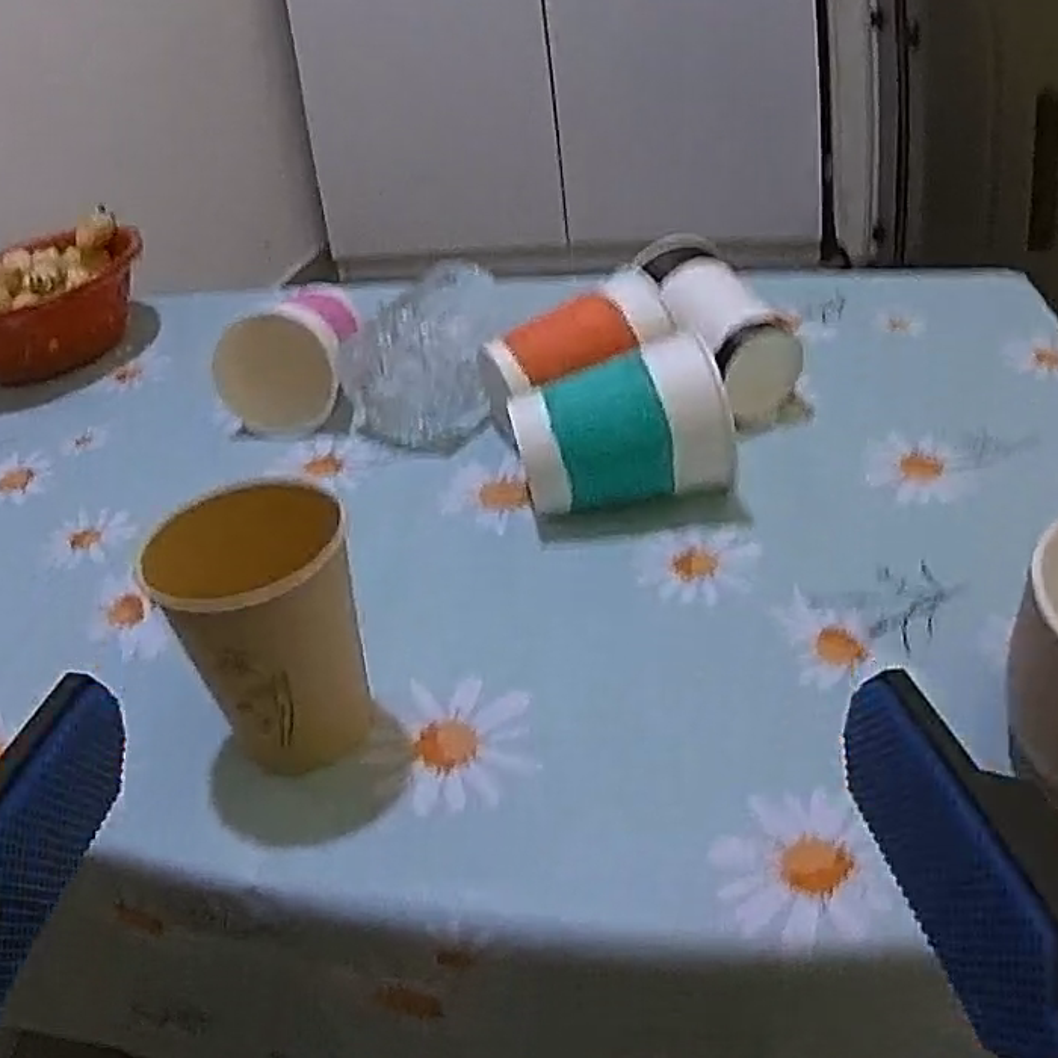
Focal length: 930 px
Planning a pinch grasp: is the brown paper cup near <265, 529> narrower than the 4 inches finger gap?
Yes
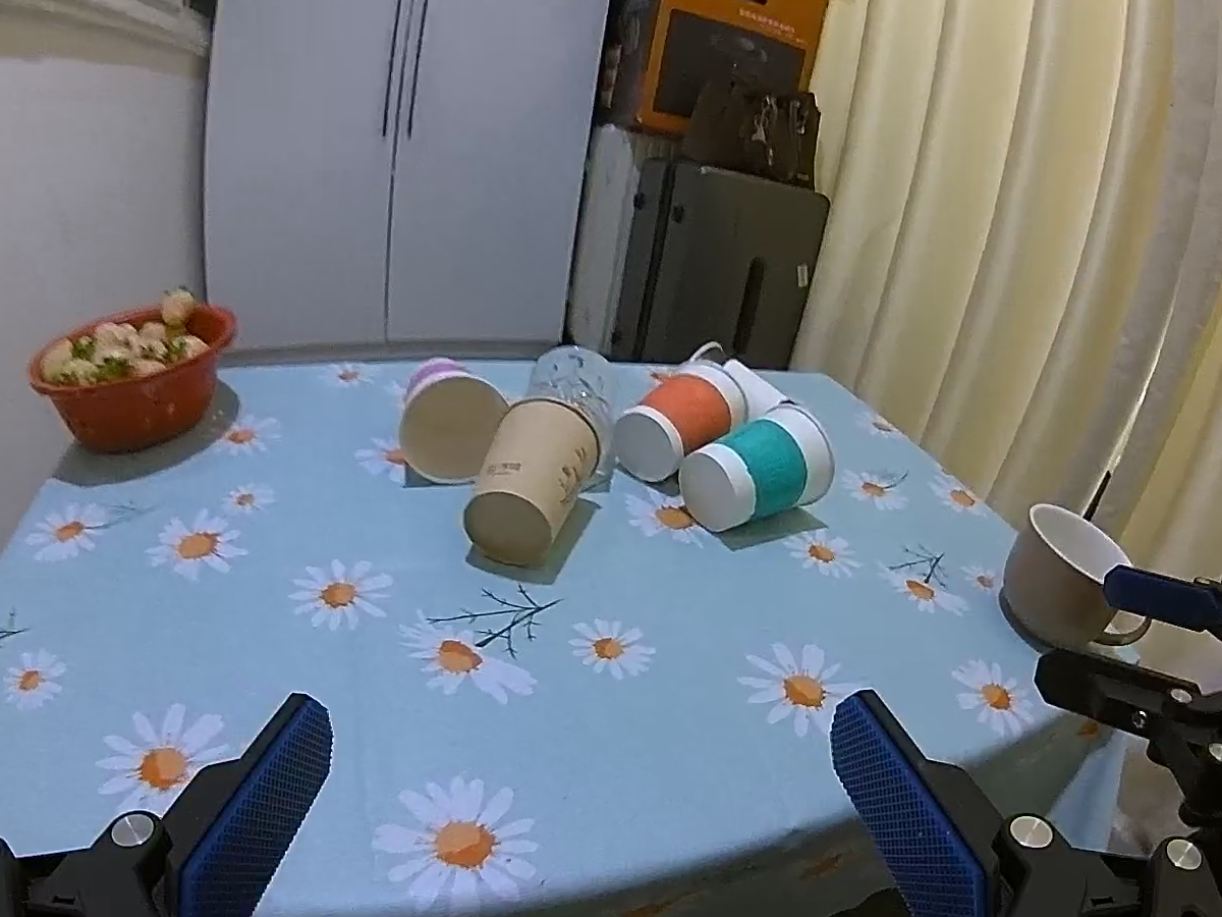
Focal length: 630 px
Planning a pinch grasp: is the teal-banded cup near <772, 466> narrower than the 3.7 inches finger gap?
Yes
